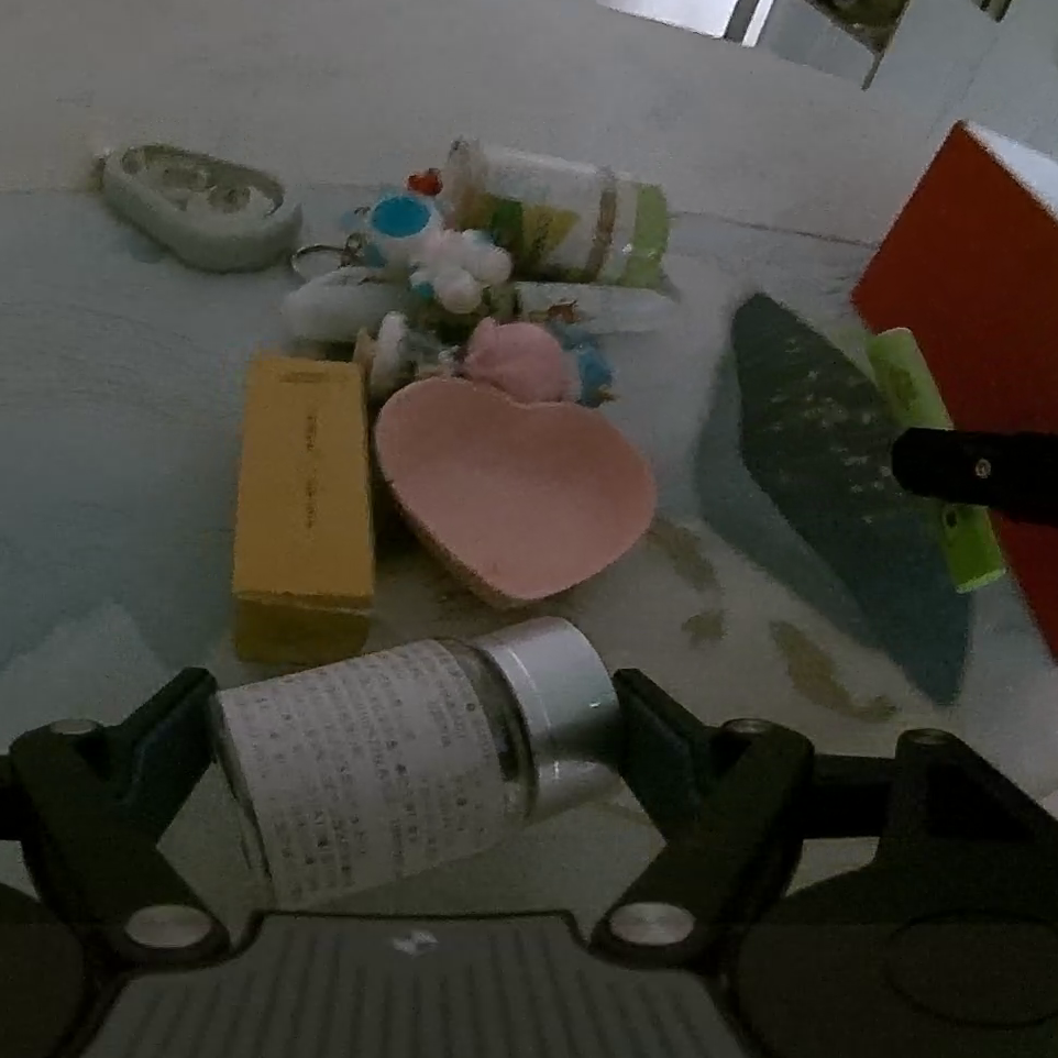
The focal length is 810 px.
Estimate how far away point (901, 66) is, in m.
1.902
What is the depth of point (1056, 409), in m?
0.230
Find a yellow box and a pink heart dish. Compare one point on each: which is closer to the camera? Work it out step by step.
Yellow box: pixel (300, 575), depth: about 16.6 cm
Pink heart dish: pixel (527, 495), depth: about 21.0 cm
Depths: 16.6 < 21.0
Answer: yellow box
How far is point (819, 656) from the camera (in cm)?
21.7
